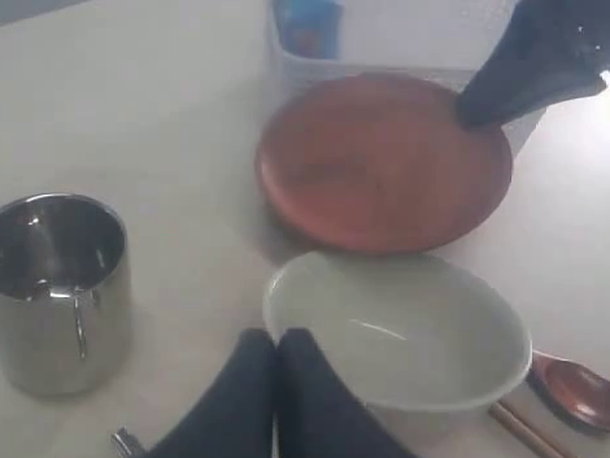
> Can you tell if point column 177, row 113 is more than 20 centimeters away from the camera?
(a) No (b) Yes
(b) Yes
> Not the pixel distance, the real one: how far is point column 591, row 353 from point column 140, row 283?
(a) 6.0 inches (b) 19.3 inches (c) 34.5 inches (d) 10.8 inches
(d) 10.8 inches
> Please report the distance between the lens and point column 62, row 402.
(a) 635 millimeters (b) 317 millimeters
(b) 317 millimeters
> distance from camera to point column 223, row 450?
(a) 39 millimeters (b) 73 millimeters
(b) 73 millimeters
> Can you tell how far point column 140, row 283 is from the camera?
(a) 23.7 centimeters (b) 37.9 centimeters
(b) 37.9 centimeters
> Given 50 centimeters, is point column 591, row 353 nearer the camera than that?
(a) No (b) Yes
(b) Yes
